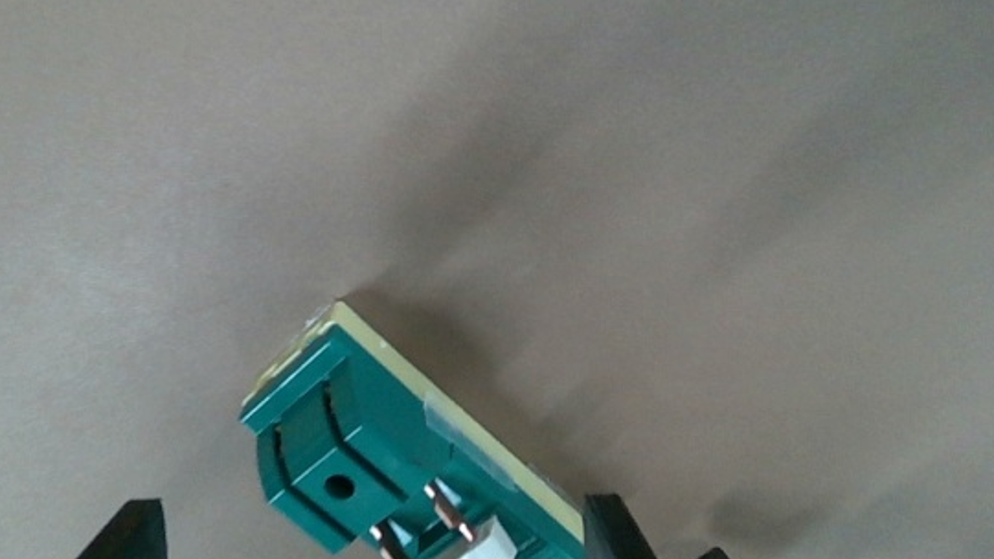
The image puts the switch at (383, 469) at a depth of 0.20 m.
